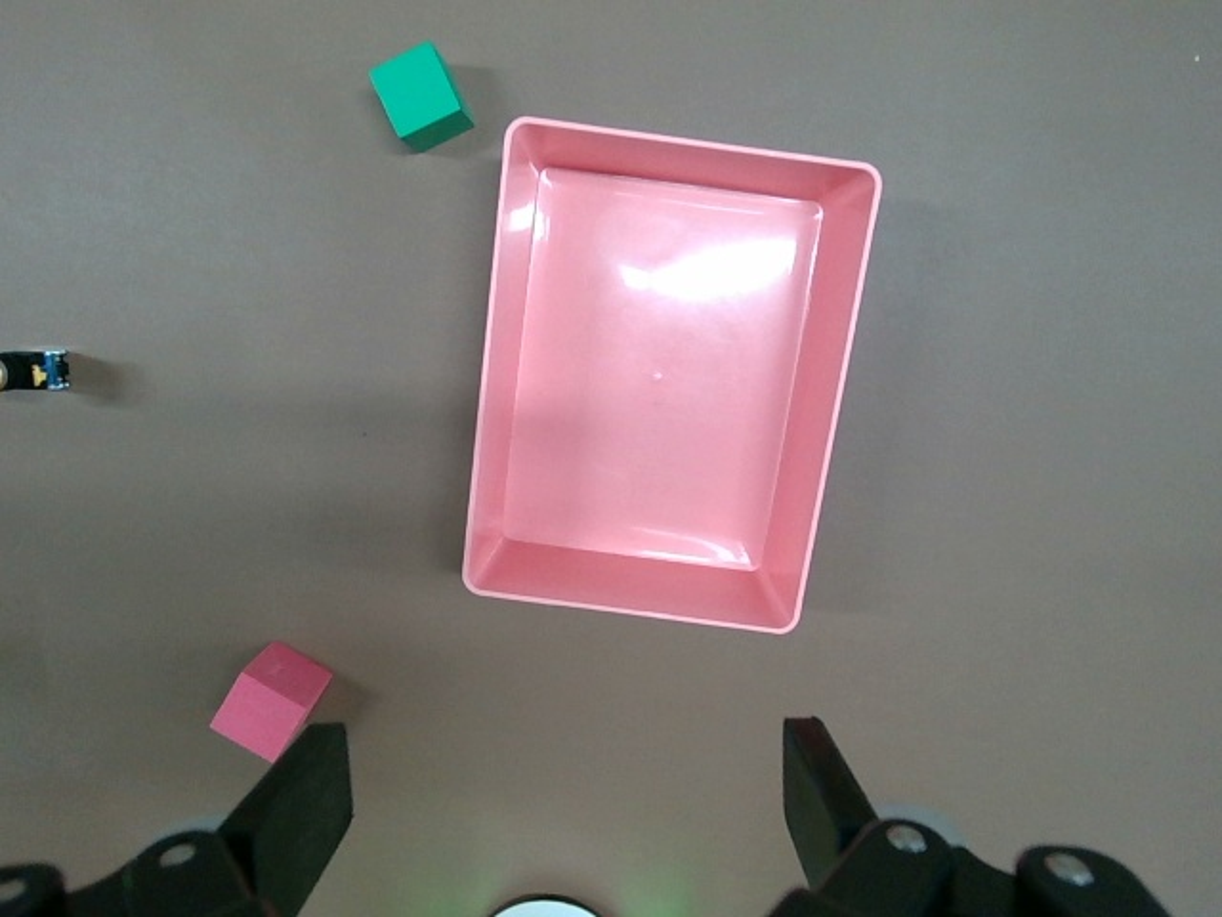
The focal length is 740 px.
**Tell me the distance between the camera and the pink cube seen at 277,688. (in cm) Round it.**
Around 60 cm

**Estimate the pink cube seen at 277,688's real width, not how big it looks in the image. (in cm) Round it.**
Around 6 cm

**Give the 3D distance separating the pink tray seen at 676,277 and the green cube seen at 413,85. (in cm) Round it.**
Around 23 cm

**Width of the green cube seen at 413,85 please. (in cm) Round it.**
Around 5 cm

